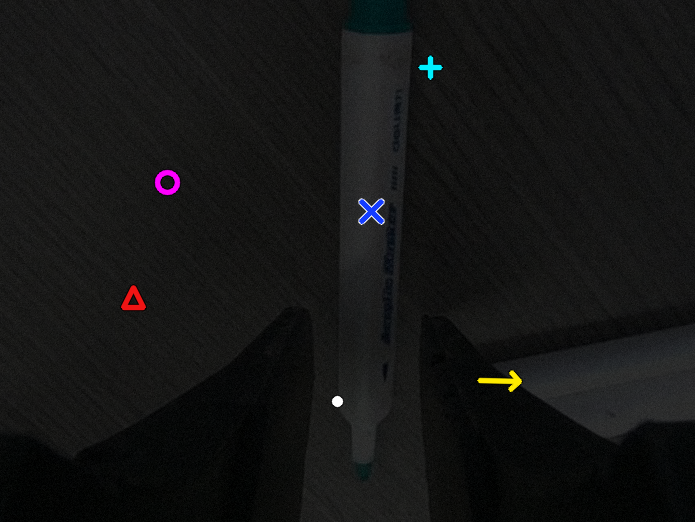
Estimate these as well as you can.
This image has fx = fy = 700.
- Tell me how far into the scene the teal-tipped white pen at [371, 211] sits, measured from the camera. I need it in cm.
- Roughly 13.9 centimeters.
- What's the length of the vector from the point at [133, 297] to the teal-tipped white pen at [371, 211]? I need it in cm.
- About 6.3 centimeters.
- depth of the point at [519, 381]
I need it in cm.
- Estimated at 15.4 centimeters.
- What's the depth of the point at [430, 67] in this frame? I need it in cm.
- Close to 13.6 centimeters.
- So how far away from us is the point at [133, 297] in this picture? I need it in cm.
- About 16.4 centimeters.
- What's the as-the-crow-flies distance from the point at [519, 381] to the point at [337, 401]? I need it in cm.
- ~4.3 centimeters
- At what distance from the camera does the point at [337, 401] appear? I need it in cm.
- 16.9 centimeters or so.
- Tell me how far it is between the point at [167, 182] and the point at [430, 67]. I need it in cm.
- Roughly 6.1 centimeters in a straight line.
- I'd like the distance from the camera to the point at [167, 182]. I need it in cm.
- Looks like 15.2 centimeters.
